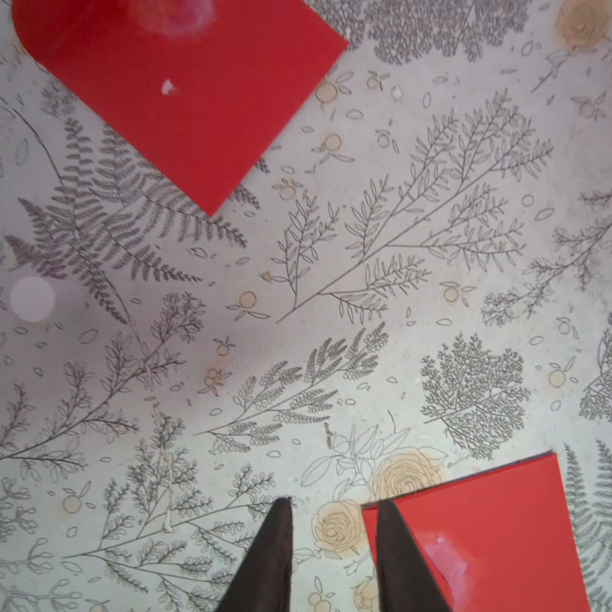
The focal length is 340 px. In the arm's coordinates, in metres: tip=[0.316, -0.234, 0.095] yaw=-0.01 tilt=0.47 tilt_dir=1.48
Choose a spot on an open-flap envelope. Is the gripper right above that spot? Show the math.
Open-flap envelope: at (183, 89)
Going straight down, the gripper lands at: (337, 421)
Offset right in the picture ≈ -0.075 m
Offset up in the picture ≈ 0.156 m
Picture right, in the arm's axes = (cos(yaw), sin(yaw)) = (cos(-0.01), sin(-0.01)) = (1.000, -0.010)
Picture up, in the arm's axes = (-sin(yaw), cos(yaw)) = (0.010, 1.000)
Move = offset right · picture right + offset up · picture up = -0.075 · (1.000, -0.010) + 0.156 · (0.010, 1.000) = (-0.073, 0.157) m
New position = tip + move = (0.316, -0.234) + (-0.073, 0.157) = (0.243, -0.077) m
Length of the move = √((-0.073)² + 0.157²) = 0.173 m
Lined up (within 0.02 m)? 0.173 ≥ 0.02, so no
